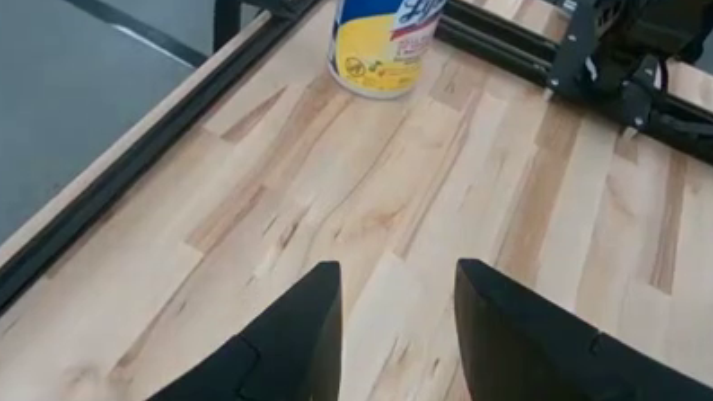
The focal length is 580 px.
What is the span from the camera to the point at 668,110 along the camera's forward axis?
0.712m

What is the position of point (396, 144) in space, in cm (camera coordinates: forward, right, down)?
(61.7, 4.2, -6.0)

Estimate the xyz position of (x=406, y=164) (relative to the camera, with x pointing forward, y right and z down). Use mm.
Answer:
(605, 52, -38)

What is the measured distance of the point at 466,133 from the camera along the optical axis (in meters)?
0.646

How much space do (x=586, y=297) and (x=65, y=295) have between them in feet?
1.487

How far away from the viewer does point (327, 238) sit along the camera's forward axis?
21.05 inches

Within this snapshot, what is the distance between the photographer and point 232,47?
0.639 m

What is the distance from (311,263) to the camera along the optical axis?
1.694 feet

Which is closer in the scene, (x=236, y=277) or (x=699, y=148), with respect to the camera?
(x=236, y=277)

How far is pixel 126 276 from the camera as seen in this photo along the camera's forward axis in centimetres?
47.6

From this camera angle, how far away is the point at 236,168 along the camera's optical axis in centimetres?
56.0

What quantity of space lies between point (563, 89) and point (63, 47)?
163.1 cm

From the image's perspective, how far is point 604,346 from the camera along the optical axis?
72 mm

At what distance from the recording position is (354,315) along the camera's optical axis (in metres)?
0.495

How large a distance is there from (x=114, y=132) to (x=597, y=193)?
4.558ft

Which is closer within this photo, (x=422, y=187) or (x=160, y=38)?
(x=422, y=187)

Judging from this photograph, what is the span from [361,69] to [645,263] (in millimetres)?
351

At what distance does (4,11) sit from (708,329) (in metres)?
2.082

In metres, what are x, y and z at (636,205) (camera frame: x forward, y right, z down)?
(0.631, 0.303, 0.005)

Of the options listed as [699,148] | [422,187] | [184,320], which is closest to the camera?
[184,320]

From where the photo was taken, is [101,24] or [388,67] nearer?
[388,67]

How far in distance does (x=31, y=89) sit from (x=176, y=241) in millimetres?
1454

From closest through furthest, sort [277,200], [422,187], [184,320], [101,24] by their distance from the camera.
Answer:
[184,320], [277,200], [422,187], [101,24]
